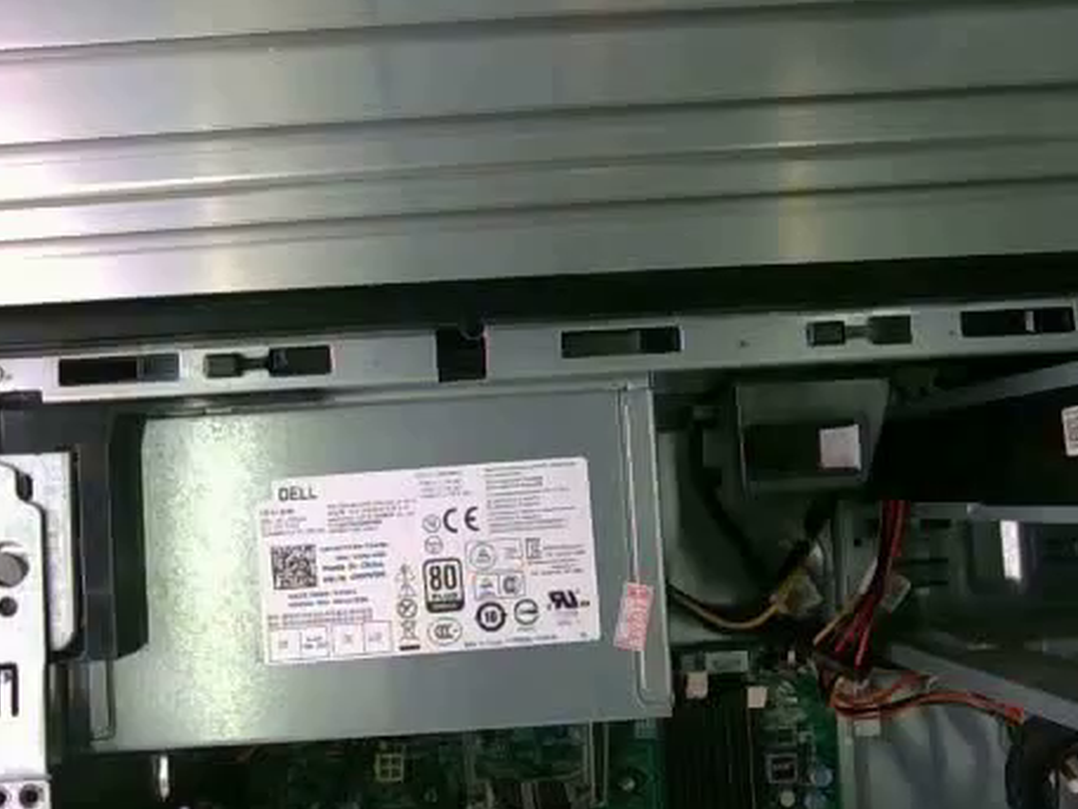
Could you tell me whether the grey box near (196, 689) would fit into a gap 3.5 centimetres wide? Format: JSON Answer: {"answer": false}
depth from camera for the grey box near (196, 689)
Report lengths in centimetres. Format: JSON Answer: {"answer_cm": 21.3}
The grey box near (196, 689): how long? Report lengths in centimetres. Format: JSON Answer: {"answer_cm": 11.9}
